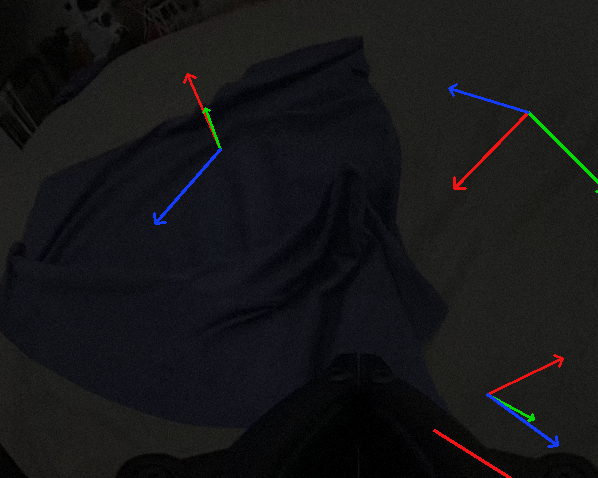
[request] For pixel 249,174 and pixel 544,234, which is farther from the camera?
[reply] I think pixel 249,174.
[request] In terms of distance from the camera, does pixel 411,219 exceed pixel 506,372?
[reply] Yep.
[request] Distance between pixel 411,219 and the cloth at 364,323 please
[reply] ~86 millimeters
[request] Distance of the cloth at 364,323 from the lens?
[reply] 190 millimeters from the camera.
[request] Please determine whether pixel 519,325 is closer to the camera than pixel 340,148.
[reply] Yep.
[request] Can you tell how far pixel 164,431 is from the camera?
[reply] It's about 194 millimeters away.
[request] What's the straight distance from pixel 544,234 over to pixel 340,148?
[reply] About 194 millimeters.
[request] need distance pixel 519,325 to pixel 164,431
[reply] 273 millimeters
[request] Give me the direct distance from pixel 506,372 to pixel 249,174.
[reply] roughly 277 millimeters
